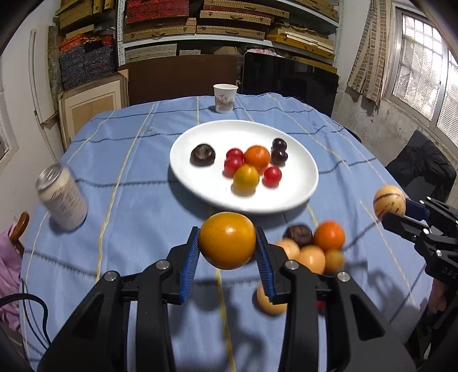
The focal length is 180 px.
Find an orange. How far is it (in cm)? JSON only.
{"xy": [227, 239], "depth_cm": 9.4}
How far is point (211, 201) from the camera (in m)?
0.209
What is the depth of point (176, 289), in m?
0.063
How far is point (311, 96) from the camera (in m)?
1.303
